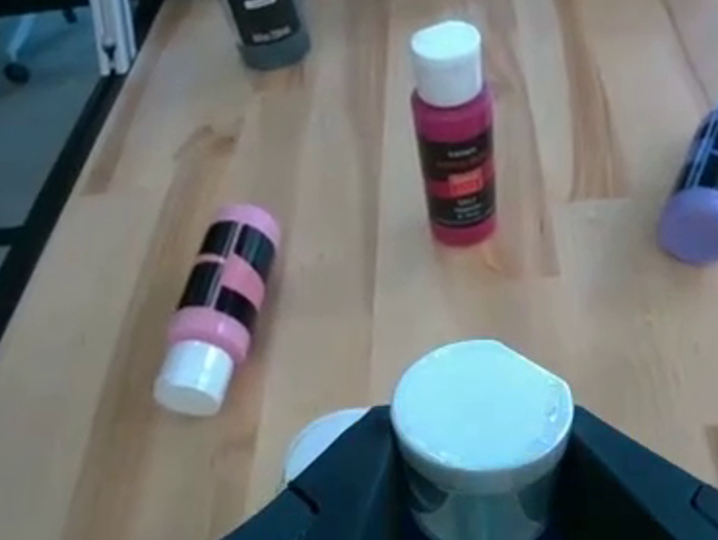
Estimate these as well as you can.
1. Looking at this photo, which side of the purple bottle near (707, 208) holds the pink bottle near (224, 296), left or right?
left
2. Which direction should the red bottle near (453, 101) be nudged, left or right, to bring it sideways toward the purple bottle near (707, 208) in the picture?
right
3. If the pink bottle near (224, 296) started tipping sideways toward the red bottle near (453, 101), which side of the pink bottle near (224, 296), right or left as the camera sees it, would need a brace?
right
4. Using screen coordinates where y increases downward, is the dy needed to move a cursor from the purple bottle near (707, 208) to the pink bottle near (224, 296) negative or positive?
positive
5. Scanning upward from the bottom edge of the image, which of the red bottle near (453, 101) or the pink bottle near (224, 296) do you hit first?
the pink bottle
